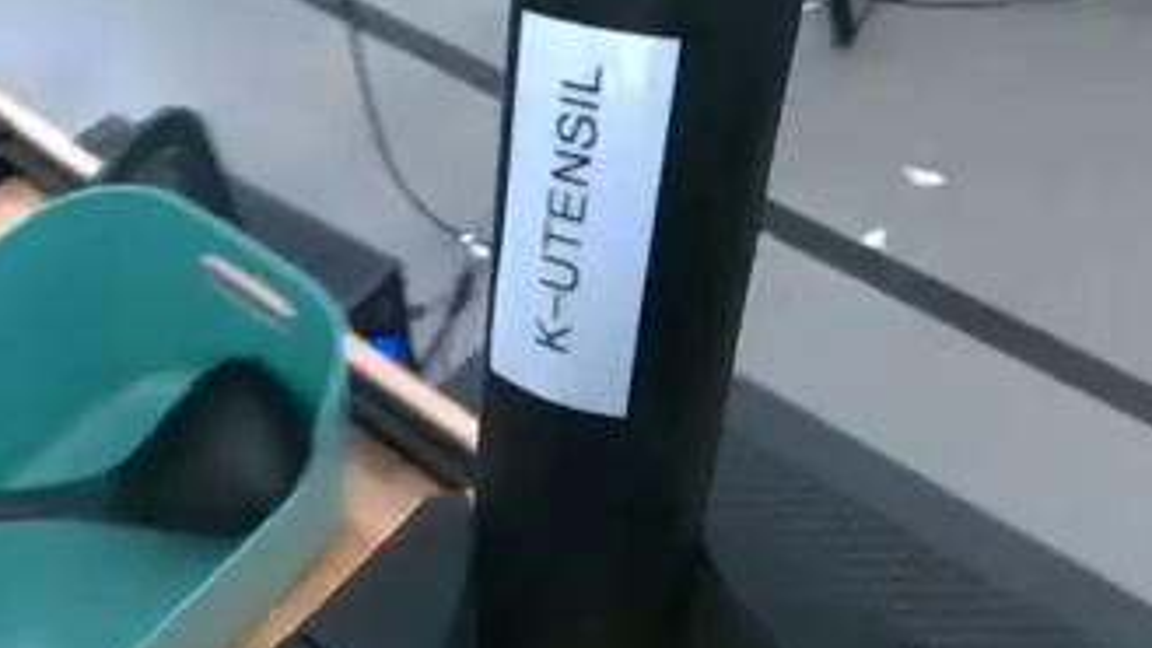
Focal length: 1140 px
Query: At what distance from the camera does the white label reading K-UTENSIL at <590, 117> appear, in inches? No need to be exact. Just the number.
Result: 3
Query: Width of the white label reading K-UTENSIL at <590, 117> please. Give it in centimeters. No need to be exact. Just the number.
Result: 1
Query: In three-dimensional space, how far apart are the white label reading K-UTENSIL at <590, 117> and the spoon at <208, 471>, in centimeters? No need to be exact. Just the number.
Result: 47
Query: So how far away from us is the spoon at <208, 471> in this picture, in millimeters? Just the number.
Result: 520
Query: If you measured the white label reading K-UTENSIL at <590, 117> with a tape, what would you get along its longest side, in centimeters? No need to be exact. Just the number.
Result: 3
